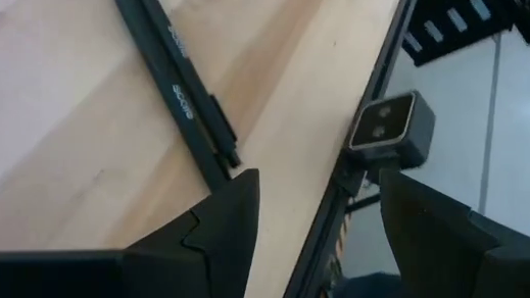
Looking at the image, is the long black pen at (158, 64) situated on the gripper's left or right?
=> Easy: left.
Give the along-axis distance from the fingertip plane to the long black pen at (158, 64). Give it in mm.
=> The long black pen at (158, 64): 69 millimeters.
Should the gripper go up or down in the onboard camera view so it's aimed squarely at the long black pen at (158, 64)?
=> Up, in its own frame.
